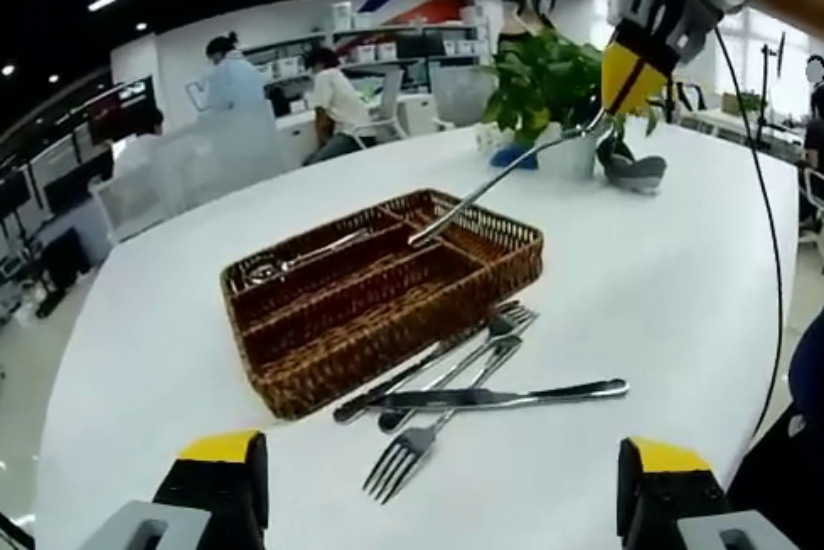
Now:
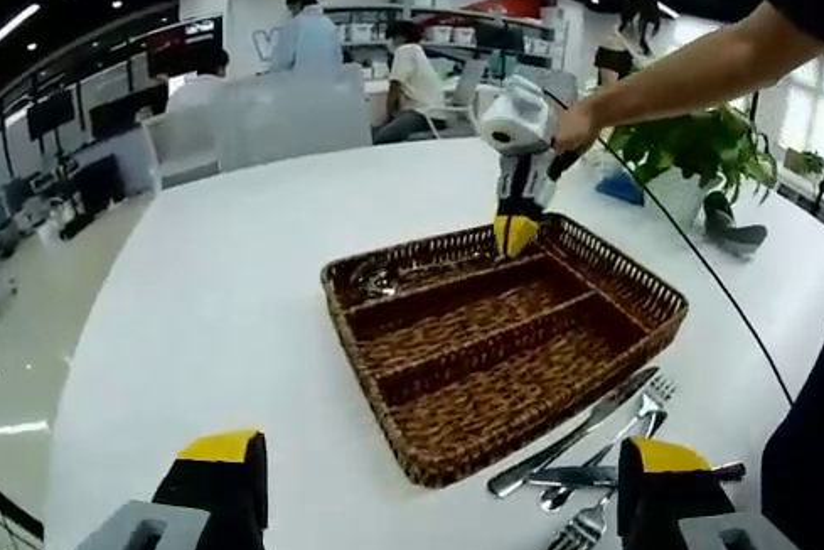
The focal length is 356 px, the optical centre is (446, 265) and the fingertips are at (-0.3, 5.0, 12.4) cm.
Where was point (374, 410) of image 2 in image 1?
[246, 366]
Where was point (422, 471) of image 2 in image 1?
[280, 407]
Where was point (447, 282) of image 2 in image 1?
[315, 260]
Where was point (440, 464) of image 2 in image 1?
[291, 398]
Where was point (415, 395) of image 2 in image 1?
[284, 352]
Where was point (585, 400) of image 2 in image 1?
[429, 334]
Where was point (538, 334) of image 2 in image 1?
[389, 288]
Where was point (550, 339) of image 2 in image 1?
[404, 292]
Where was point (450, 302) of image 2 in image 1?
[322, 278]
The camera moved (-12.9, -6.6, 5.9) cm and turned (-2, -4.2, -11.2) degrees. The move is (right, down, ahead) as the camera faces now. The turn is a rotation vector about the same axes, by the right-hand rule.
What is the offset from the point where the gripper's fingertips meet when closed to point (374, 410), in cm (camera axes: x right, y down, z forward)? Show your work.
Match in image 1: (246, 366)
Lens distortion: too large to triangulate
Depth ≈ 27.0 cm
Right of the camera ≈ -5.9 cm
Down from the camera ≈ 11.9 cm
From the fingertips = (right, down, depth) - fingertips = (-5.9, 11.9, 27.0) - (-0.3, 5.0, 12.4) = (-5.6, 6.9, 14.6) cm
Between the fingers? no
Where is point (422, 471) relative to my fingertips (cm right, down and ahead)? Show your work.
Match in image 1: (280, 407)
Lens distortion: too large to triangulate
Depth ≈ 21.1 cm
Right of the camera ≈ -1.7 cm
Down from the camera ≈ 13.9 cm
From the fingertips = (right, down, depth) - fingertips = (-1.7, 13.9, 21.1) - (-0.3, 5.0, 12.4) = (-1.4, 8.9, 8.7) cm
Between the fingers? no
